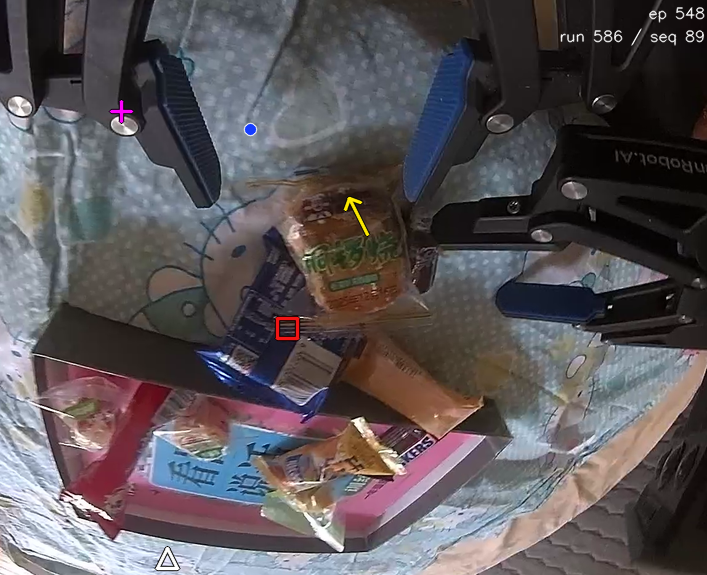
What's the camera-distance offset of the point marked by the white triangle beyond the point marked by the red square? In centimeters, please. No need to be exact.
19 cm
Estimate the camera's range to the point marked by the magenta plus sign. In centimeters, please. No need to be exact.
6 cm
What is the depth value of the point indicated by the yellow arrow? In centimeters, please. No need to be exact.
14 cm
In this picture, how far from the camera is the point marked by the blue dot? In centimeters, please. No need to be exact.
13 cm
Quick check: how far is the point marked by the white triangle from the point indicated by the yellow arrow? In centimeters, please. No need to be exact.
49 cm
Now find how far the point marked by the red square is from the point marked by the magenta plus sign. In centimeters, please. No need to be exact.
11 cm
